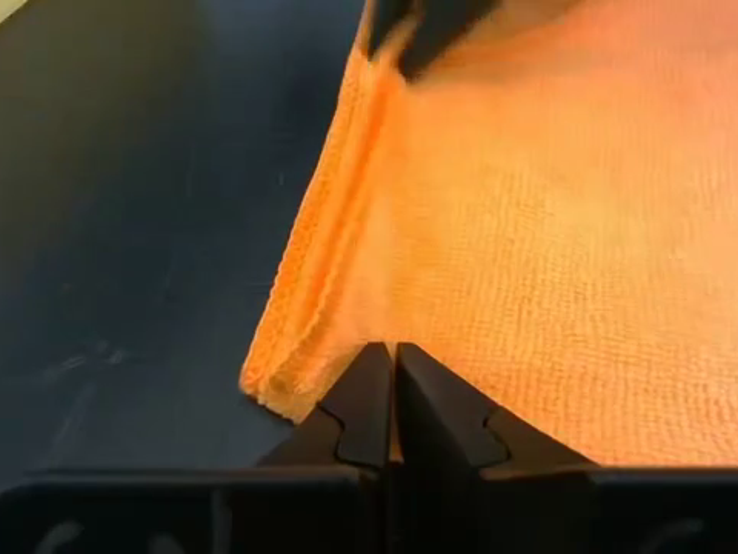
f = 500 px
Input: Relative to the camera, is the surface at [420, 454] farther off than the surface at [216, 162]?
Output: Nope
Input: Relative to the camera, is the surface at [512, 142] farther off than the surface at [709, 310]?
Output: Yep
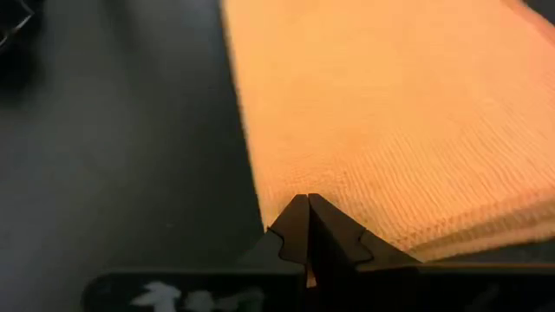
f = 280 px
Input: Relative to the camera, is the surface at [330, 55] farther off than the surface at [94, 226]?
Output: Yep
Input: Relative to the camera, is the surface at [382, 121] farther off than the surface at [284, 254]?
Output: Yep
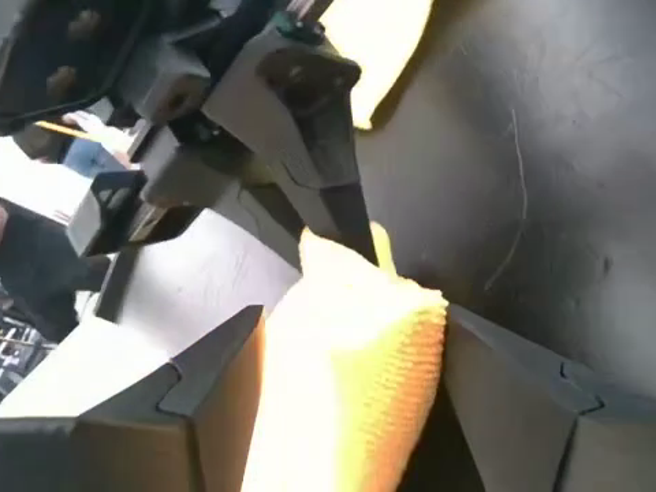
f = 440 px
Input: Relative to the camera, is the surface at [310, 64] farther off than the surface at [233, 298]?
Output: Nope
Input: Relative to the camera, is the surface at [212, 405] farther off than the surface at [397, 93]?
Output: Nope
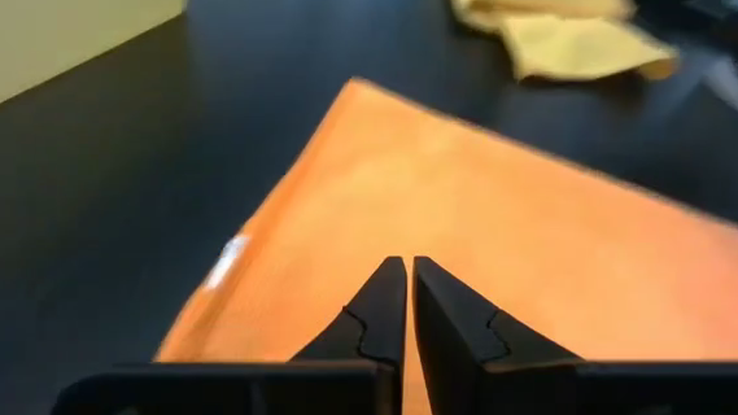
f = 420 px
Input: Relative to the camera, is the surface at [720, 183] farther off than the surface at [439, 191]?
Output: Yep
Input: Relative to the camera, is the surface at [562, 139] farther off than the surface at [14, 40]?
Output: Yep
